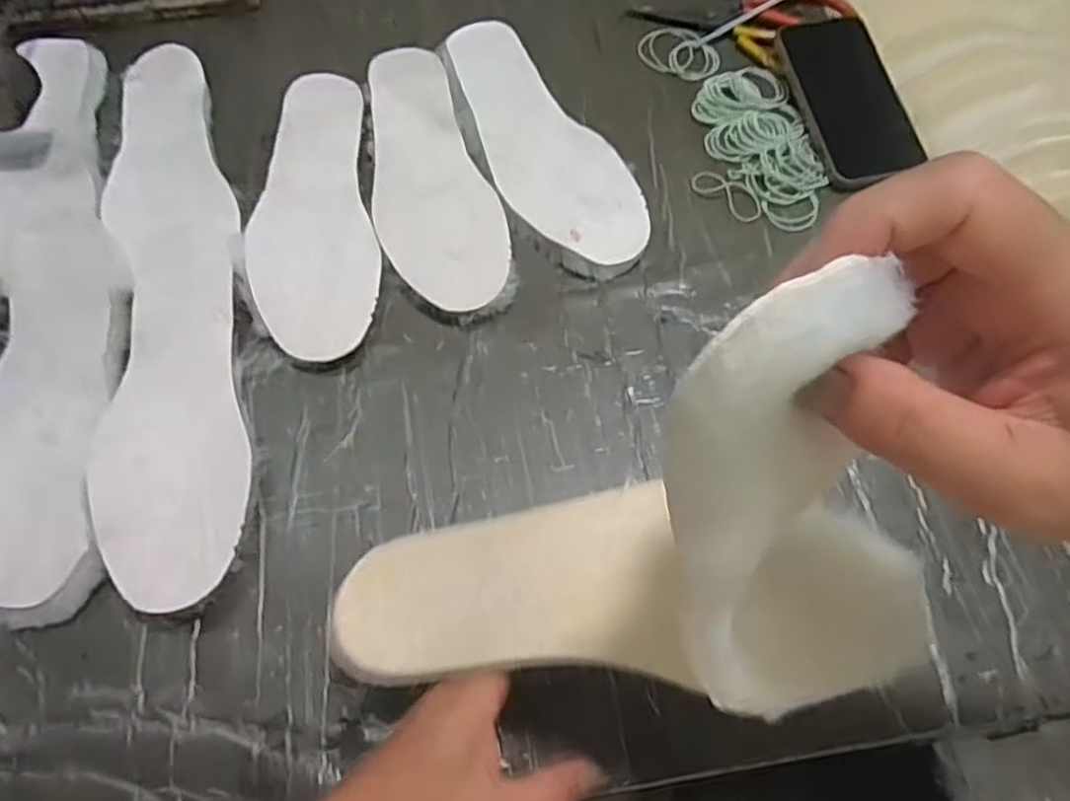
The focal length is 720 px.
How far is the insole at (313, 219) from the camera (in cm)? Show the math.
Edges: (296, 79), (327, 362)
Actual span: about 21.5 cm
Span in pixels = sqrt((327 - 296)^2 + (362 - 79)^2) = 285 px
Distance from the camera = focal length * actual span / span in pixels = 720 * 21.5 / 285 = 54.3 cm
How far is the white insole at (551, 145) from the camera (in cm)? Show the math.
Edges: (445, 40), (635, 263)
Actual span: about 23.3 cm
Span in pixels = sqrt((635 - 445)^2 + (263 - 40)^2) = 293 px
Distance from the camera = focal length * actual span / span in pixels = 720 * 23.3 / 293 = 57.3 cm
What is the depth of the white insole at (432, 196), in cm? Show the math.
Edges: (374, 57), (480, 309)
Actual span: about 21.3 cm
Span in pixels = sqrt((480 - 374)^2 + (309 - 57)^2) = 273 px
Distance from the camera = focal length * actual span / span in pixels = 720 * 21.3 / 273 = 56.2 cm
